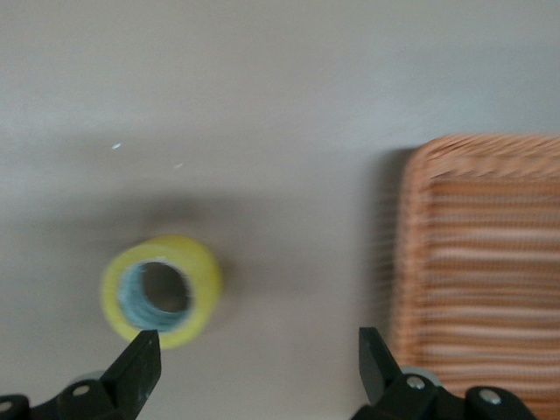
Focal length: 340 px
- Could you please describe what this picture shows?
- A roll of yellow tape and part of a brown woven basket rest on a plain greyish surface, with two black gripper fingers at the bottom edge.
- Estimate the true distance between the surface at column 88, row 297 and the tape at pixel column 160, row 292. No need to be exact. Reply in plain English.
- The distance of the surface at column 88, row 297 from the tape at pixel column 160, row 292 is about 0.08 m.
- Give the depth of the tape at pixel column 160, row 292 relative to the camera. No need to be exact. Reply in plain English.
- From the viewpoint of this photo, the tape at pixel column 160, row 292 is 0.35 m away.
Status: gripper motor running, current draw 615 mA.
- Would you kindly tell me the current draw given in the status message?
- The reported current draw is 615 mA.
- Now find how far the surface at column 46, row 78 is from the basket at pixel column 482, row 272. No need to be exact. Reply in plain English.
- The direct distance between the basket at pixel column 482, row 272 and the surface at column 46, row 78 works out to 0.48 m.
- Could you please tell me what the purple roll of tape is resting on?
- The tape is yellow, not purple; it's on a greyish surface.
